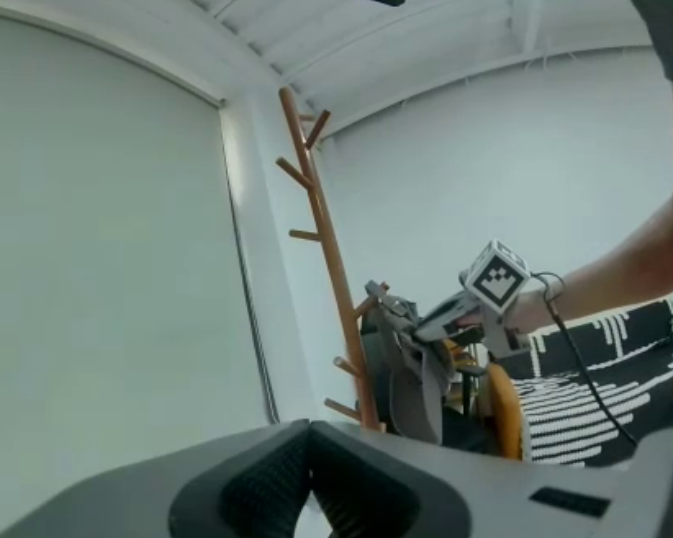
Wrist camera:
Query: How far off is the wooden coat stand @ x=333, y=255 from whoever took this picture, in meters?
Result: 0.50 metres
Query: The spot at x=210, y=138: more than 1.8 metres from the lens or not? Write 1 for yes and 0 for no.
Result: 0
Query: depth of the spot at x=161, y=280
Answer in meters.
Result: 0.83 metres
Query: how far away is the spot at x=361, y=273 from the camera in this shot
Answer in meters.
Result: 2.32 metres
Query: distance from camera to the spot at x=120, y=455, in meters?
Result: 0.46 metres
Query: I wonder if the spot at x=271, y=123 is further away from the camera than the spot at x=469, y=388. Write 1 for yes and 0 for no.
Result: 1
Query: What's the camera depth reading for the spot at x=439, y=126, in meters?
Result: 2.14 metres
